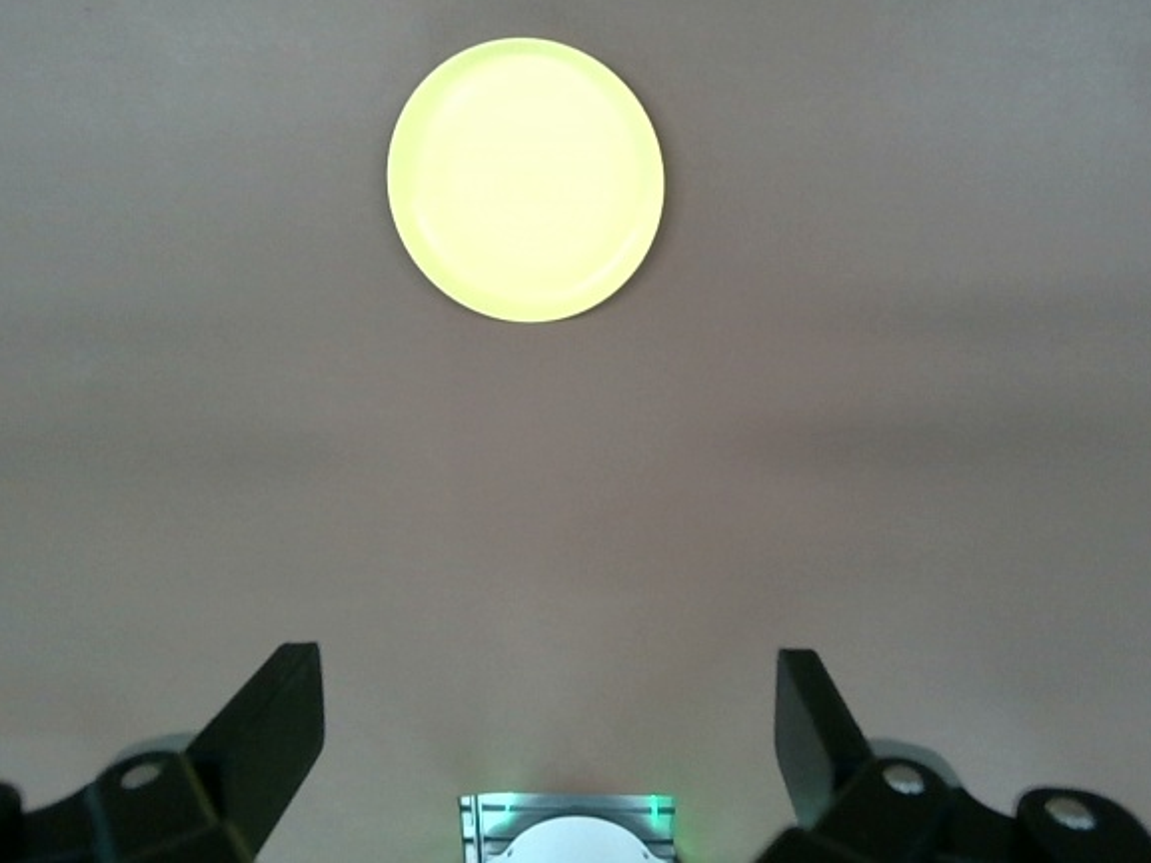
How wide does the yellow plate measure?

18 centimeters

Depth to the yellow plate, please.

53 centimeters

